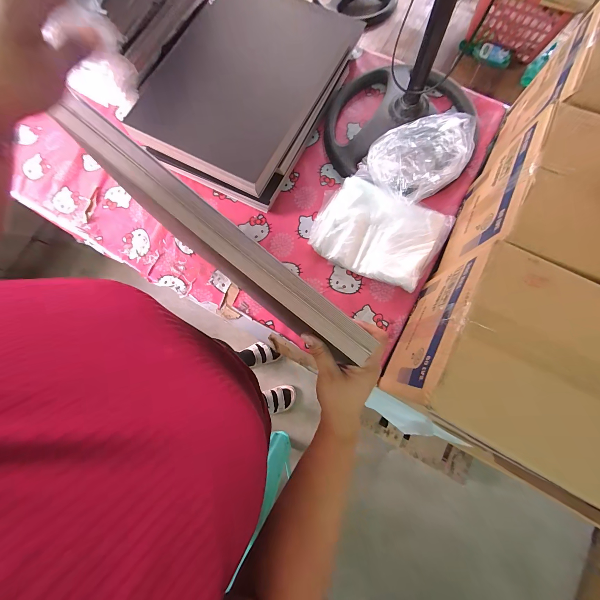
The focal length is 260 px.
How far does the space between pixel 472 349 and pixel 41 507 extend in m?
0.447

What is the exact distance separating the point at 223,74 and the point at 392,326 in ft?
3.372

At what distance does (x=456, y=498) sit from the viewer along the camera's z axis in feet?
4.515

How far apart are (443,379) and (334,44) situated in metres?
0.977

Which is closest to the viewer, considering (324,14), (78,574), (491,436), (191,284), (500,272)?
(78,574)

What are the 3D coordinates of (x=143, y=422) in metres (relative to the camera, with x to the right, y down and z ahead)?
(-0.106, 0.083, 0.179)

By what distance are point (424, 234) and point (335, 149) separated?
0.325 meters

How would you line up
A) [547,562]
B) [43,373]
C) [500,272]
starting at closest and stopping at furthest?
[43,373], [500,272], [547,562]

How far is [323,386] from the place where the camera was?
0.994 feet

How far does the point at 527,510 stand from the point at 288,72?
81.60 inches

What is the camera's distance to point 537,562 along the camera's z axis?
1.153m

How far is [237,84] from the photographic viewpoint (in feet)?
3.118

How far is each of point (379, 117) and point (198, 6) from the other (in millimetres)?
667

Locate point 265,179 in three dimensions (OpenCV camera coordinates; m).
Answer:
(-0.087, -0.303, 0.667)

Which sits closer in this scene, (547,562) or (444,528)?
(547,562)

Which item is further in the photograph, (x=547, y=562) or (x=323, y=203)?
(x=547, y=562)

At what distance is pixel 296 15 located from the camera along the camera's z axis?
30.08 inches

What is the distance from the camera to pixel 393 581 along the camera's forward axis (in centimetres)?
123.9

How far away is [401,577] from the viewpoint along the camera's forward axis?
125.1 centimetres

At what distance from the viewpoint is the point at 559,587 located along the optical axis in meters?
1.086

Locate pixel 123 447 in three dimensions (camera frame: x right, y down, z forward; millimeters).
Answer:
(-110, 92, 165)

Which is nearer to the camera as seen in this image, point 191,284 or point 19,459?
point 19,459

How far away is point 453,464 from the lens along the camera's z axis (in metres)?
1.101
